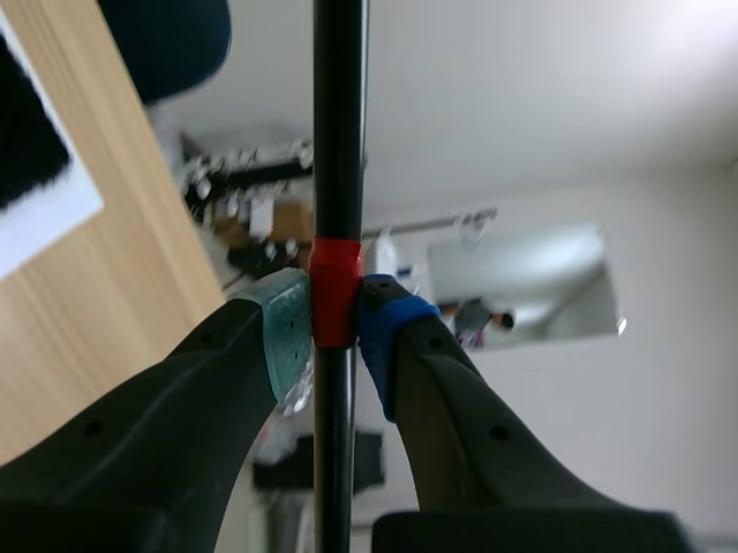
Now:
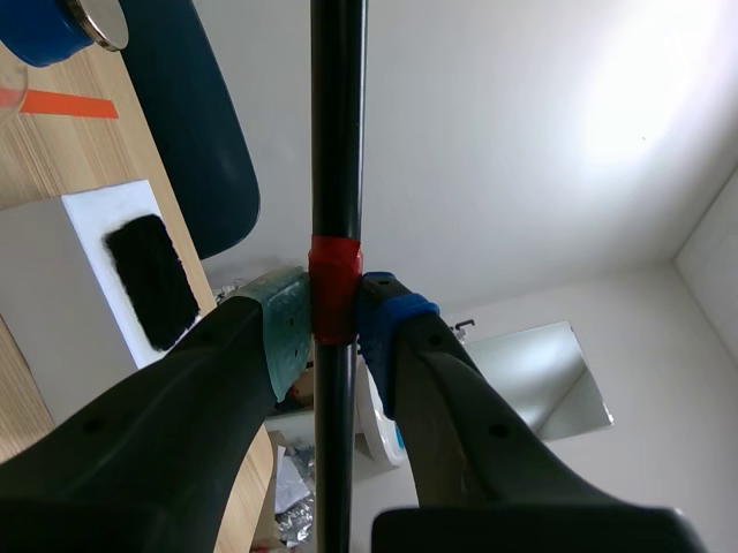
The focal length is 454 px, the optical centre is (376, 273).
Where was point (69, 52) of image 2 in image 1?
out of view
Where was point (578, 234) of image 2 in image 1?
[629, 124]
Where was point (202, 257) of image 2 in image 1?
[148, 98]
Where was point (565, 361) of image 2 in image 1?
[585, 262]
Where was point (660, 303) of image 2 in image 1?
[702, 212]
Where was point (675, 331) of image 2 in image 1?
[711, 244]
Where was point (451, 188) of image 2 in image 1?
[491, 52]
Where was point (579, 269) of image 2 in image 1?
[621, 165]
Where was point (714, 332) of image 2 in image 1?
out of view
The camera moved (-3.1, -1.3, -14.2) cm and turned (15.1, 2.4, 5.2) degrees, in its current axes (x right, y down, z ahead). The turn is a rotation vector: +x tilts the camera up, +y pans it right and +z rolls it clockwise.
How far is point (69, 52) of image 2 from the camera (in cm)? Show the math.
Same point in image 1: out of view, so can't triangulate
Depth ≈ 22.5 cm
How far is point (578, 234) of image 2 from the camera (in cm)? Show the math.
Same point in image 1: (629, 124)
Lens distortion: small
With the camera's turn undone = (629, 124) rotated by (-15.1, -2.4, -5.2) degrees = (584, 231)
Shift in x = 584 − 578 = 6 px, too small to triangulate
Depth ≈ 230.2 cm
